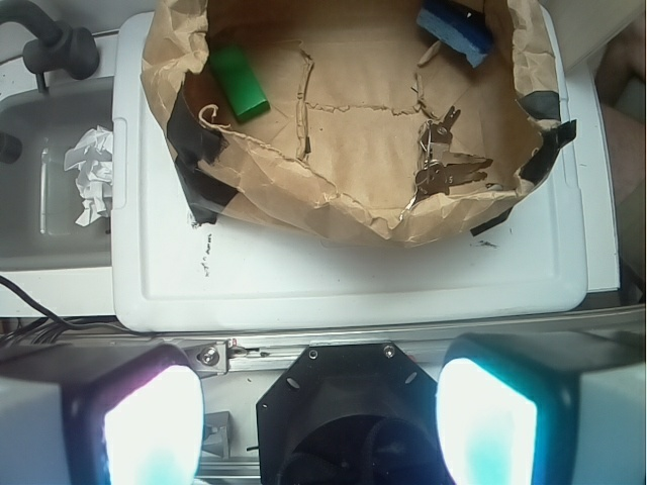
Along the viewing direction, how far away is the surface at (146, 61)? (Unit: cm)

19 cm.

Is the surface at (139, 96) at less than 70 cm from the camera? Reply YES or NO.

YES.

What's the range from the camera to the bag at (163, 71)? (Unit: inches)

Close to 7 in.

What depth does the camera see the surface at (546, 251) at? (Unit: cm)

It's about 28 cm away.

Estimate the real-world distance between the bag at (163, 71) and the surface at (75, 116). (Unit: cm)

I get 20 cm.

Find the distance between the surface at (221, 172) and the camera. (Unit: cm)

Roughly 18 cm.

